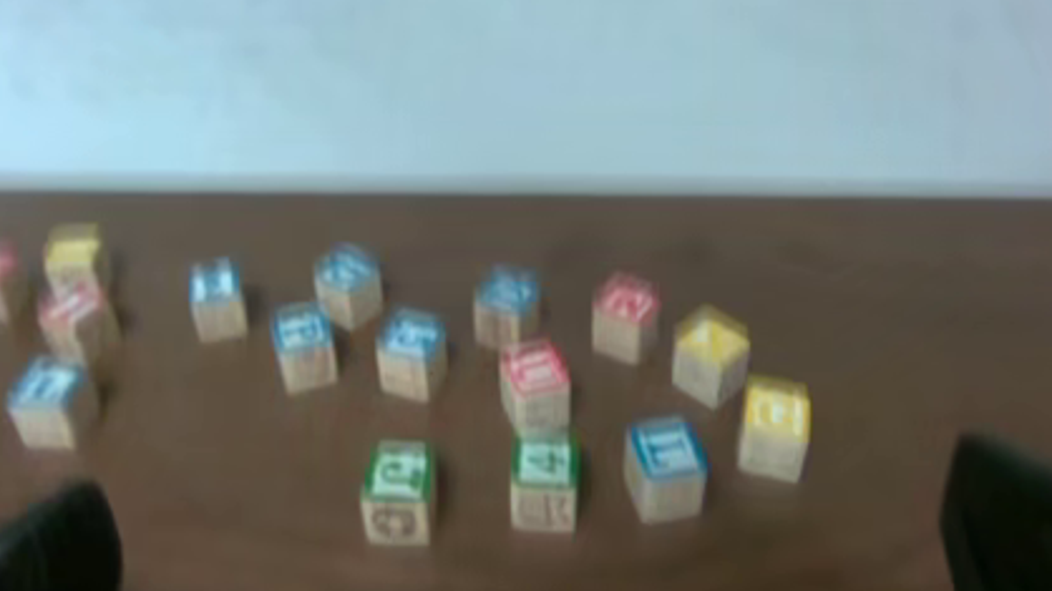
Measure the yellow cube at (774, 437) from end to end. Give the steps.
Physical size: about 4.8 cm
Endpoints: (768, 475), (783, 381)
Size in pixels = sqrt((783 - 768)^2 + (475 - 381)^2) = 95 px
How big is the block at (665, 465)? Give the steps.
Physical size: about 4.8 cm
Endpoints: (665, 418), (665, 521)
Size in pixels = 521 - 418 = 103 px
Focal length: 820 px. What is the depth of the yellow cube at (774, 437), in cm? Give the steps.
Distance = focal length * physical size / size in pixels = 820 * 4.8 / 95 = 41.4 cm
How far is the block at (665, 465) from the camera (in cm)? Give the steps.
Distance = focal length * physical size / size in pixels = 820 * 4.8 / 103 = 38.2 cm
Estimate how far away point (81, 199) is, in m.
0.649
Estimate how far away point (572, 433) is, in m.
0.436
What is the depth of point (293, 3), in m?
0.581
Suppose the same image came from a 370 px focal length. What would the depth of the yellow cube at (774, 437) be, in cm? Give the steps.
Distance = focal length * physical size / size in pixels = 370 * 4.8 / 95 = 18.7 cm
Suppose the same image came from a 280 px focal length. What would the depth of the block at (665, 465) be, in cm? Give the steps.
Distance = focal length * physical size / size in pixels = 280 * 4.8 / 103 = 13.0 cm
